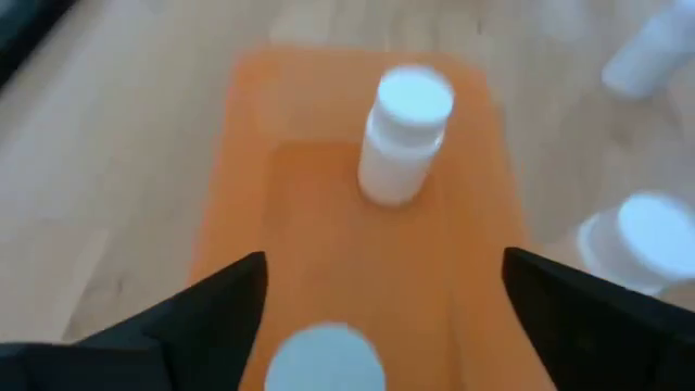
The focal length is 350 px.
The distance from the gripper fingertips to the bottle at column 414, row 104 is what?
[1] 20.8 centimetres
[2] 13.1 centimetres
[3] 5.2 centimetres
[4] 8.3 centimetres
[4]
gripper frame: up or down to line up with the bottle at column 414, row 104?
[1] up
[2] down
[1]
